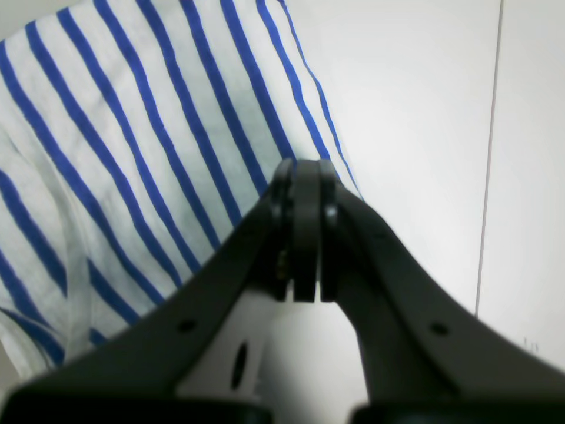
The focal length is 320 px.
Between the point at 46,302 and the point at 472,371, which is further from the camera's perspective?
the point at 46,302

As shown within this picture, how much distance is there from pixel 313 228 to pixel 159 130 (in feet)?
0.532

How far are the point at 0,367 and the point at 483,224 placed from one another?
0.341 metres

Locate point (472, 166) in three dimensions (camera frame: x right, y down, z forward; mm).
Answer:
(119, -28, 191)

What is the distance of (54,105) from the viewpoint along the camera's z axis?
0.221 meters

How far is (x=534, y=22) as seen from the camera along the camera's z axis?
179 mm

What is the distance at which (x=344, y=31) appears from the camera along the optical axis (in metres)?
0.198

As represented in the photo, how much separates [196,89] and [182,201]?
0.235 feet

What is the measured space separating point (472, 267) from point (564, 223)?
0.063 m

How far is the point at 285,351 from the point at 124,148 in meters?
0.168

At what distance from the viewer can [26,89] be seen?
223 mm

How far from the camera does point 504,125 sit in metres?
0.187

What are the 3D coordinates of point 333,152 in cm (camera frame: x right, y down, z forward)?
(3.2, -3.7, 19.9)

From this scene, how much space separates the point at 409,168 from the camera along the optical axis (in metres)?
0.196

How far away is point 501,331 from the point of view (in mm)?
191

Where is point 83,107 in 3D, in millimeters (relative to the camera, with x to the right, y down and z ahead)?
(-127, -67, 219)

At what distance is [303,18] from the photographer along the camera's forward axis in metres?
0.201

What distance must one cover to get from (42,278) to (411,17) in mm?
281

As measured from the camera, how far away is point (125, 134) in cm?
21.7

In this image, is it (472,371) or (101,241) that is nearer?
(472,371)
